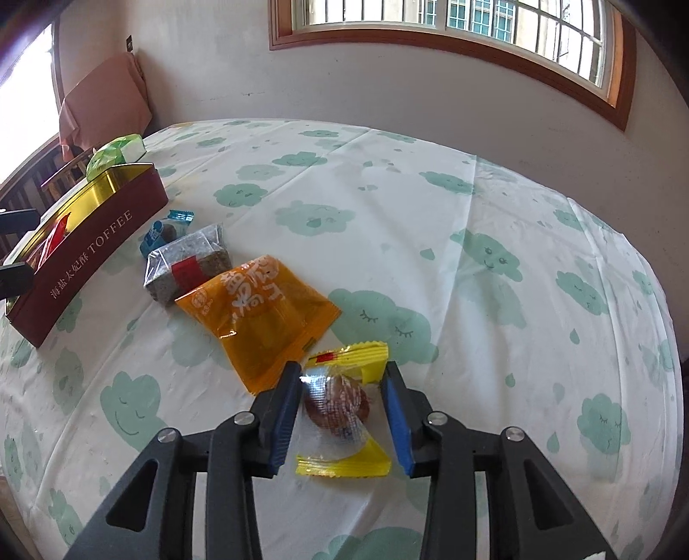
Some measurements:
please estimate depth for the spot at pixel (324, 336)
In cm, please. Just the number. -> 14.2
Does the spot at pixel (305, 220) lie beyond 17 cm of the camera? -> Yes
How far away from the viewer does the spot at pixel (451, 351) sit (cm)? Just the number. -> 13.5
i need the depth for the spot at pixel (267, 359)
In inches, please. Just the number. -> 4.9
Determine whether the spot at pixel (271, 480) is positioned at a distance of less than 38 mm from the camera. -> No
